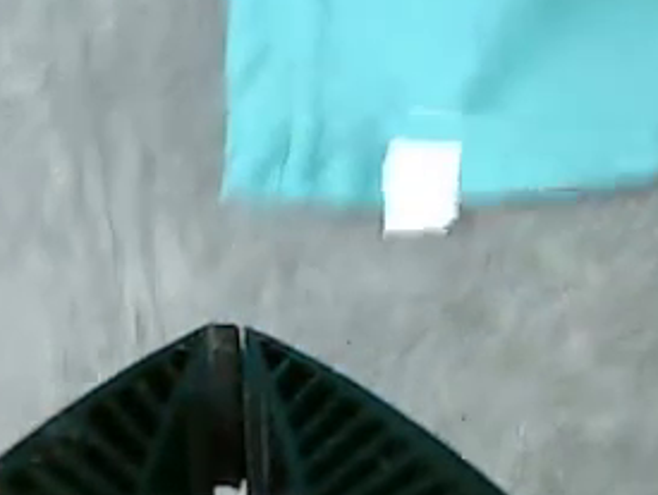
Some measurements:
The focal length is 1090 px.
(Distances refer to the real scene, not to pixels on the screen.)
measured distance pixel (565,163) to pixel (381,94):
4.1 centimetres.
est. distance pixel (642,460) to pixel (460,130):
8.3 centimetres.
depth to pixel (381,94):
23.0 centimetres.
pixel (565,163) z distance from camera:
23.2 centimetres.
pixel (611,453) to pixel (187,309) dist:
9.8 centimetres.
pixel (642,460) depth value:
24.6 centimetres.
pixel (611,453) depth (from camera):
24.6 centimetres.
camera range to pixel (460,130):
23.1 centimetres.
